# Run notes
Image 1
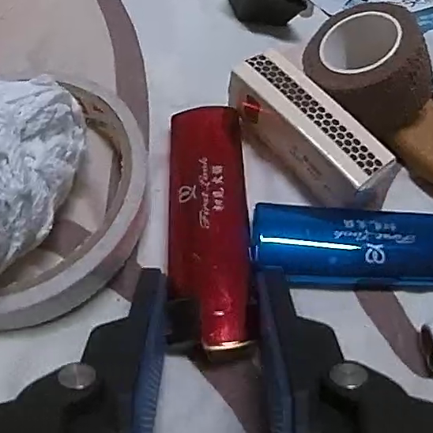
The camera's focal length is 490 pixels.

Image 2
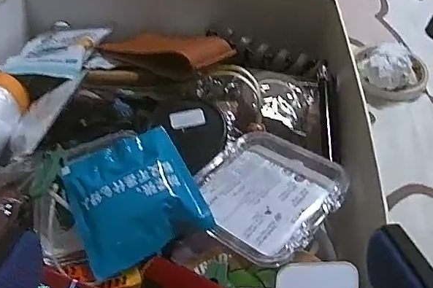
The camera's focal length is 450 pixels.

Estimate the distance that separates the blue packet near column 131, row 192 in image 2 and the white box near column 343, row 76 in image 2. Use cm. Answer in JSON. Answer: {"result_cm": 15.9}
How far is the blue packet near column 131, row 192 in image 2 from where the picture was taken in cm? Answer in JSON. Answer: {"result_cm": 21.5}
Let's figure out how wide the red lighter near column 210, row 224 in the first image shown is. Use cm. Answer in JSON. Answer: {"result_cm": 2.2}
